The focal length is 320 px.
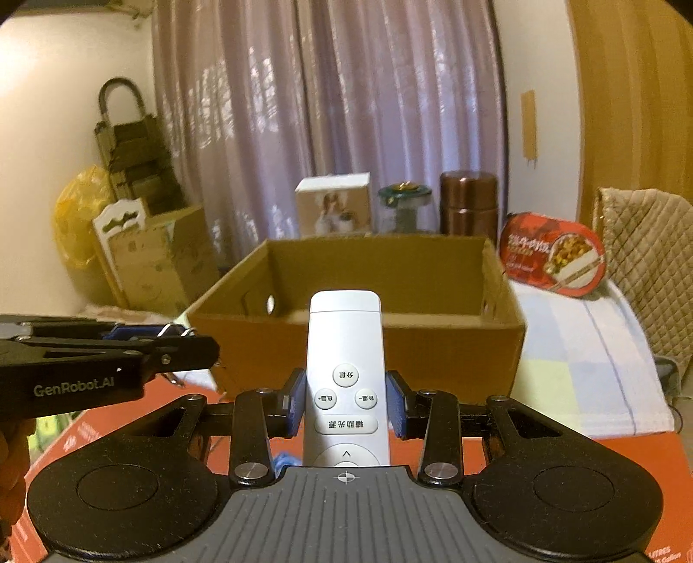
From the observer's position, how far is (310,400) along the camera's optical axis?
0.129 meters

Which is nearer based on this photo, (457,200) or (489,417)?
(489,417)

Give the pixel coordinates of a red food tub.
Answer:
(552, 255)

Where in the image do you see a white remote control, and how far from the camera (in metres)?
(345, 376), 0.135 metres

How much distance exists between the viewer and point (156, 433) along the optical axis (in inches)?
2.76

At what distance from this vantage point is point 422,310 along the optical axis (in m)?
0.487

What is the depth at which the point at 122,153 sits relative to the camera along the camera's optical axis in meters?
1.344

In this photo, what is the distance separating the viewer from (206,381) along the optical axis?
0.408 meters

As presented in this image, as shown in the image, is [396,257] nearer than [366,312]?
No

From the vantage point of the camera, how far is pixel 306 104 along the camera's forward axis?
1.293 metres

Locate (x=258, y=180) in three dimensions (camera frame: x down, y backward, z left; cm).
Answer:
(-63.0, -159.0, 46.8)

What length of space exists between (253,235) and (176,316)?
74.4 centimetres

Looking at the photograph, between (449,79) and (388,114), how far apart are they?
0.322 m

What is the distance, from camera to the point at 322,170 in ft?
4.581

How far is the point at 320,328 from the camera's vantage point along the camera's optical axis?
0.152 m

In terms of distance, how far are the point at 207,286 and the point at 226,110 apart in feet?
3.076

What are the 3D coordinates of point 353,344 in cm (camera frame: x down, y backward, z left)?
(2.0, -14.6, -0.3)

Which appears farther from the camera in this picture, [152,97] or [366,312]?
[152,97]

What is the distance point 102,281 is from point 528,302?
1685mm
